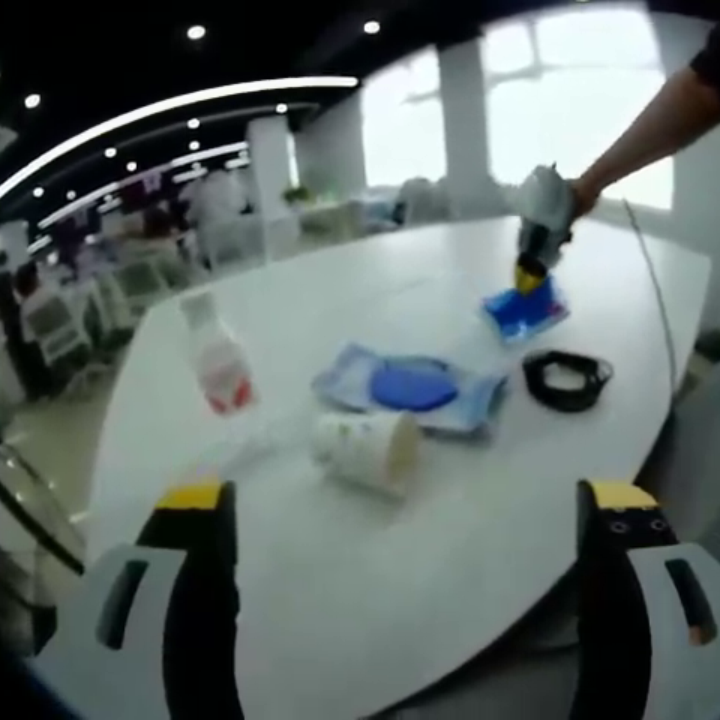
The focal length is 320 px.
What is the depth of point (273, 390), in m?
0.402
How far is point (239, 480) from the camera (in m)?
0.270
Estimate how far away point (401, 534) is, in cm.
22.2
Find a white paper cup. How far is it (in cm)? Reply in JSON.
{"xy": [369, 450], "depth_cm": 23.3}
